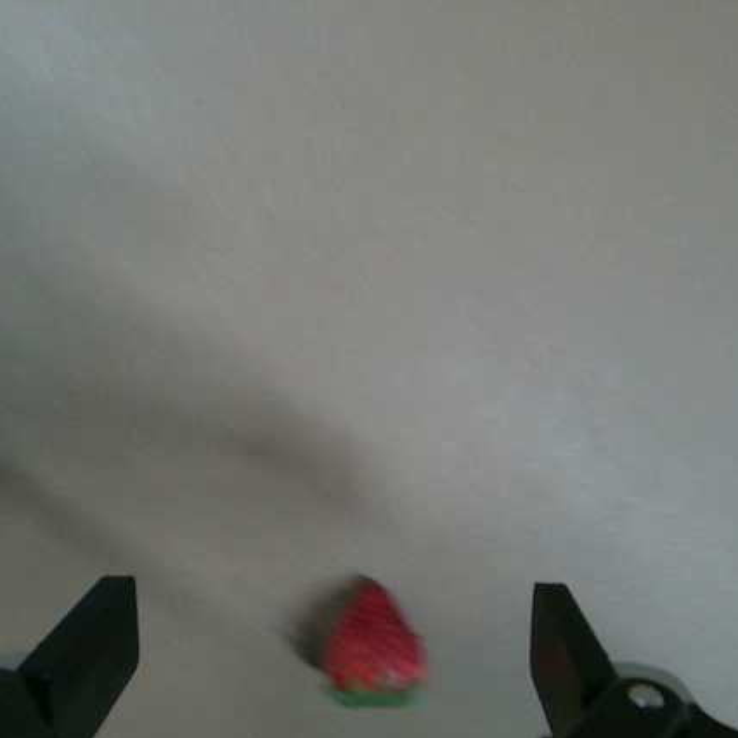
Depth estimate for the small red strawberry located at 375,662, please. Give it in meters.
0.196 m
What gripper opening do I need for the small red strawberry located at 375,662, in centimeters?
3.0 cm
